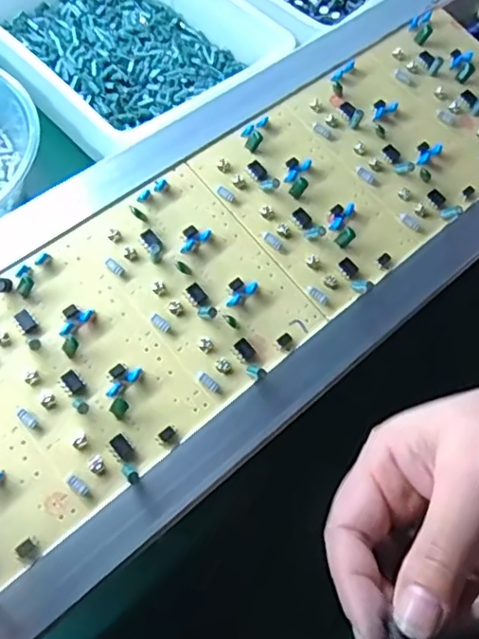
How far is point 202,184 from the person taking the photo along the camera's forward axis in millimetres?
304

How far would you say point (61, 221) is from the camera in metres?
0.283

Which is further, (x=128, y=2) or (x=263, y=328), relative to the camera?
(x=128, y=2)

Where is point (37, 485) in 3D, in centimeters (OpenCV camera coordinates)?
(-8.1, 6.6, 24.2)

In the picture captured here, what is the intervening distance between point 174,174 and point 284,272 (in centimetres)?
7.5

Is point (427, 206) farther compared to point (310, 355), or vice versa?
point (427, 206)

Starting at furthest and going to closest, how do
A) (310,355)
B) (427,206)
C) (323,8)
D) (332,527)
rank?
(323,8), (427,206), (310,355), (332,527)

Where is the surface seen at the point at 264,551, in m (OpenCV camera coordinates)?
(0.014, 0.129, 0.342)

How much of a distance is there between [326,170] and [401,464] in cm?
15.5

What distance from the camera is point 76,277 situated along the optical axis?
27.6 cm

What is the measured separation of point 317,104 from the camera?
0.332 meters

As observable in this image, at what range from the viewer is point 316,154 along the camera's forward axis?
1.055 ft

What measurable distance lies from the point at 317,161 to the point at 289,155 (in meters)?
0.015

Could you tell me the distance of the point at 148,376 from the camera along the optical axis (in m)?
0.265

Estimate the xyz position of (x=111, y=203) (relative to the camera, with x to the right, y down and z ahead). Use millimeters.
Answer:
(-62, -56, 290)

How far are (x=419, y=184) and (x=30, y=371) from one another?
0.716ft

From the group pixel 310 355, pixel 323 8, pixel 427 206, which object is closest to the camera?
pixel 310 355

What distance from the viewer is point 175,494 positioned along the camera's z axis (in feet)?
0.832

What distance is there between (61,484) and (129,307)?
81 mm

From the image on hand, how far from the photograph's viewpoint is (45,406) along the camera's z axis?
0.827 feet

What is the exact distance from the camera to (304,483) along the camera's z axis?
35.5 centimetres

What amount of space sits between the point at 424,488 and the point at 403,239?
0.127 meters

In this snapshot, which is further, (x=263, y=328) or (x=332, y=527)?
(x=263, y=328)
